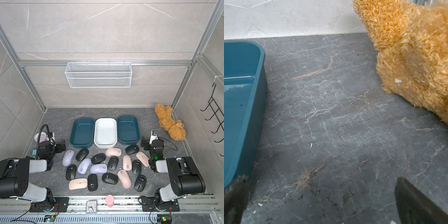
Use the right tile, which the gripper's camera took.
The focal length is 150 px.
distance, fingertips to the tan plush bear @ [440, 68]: 14.8 centimeters.
